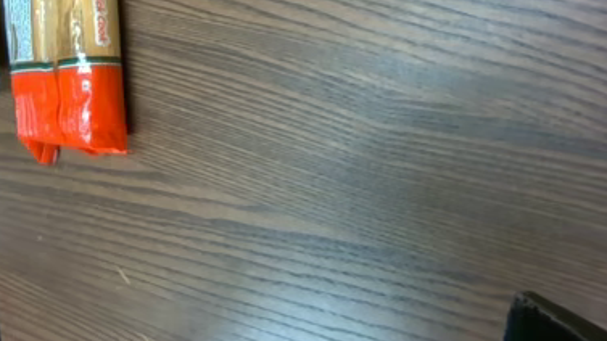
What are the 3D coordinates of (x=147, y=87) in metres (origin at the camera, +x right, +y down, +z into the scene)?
(-0.107, -0.056, 0.344)

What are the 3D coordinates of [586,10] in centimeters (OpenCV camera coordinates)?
(14.4, -8.2, 27.5)

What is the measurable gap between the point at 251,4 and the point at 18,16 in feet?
0.510

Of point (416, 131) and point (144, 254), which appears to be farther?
point (144, 254)

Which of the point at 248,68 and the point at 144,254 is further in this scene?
the point at 144,254

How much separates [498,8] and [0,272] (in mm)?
405

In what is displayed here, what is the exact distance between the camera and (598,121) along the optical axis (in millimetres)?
284

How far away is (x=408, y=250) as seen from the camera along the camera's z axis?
0.320m

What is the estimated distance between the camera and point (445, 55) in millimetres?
296

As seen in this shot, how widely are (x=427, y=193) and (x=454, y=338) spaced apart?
0.087m

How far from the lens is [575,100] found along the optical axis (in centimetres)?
28.5

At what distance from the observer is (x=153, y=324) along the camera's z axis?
0.374 m

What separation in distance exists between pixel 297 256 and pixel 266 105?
98 mm

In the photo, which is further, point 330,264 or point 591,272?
point 330,264

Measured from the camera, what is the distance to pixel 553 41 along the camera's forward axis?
0.924 feet

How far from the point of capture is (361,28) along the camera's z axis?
0.996ft

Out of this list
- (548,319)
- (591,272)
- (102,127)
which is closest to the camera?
(548,319)

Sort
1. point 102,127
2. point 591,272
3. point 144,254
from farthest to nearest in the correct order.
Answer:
point 144,254 > point 102,127 > point 591,272

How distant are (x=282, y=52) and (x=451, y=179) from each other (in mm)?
123

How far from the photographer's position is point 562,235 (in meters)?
0.298

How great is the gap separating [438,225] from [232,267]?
13.4cm

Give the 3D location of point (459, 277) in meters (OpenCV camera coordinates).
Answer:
(0.088, 0.060, 0.316)

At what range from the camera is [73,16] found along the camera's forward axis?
311 millimetres
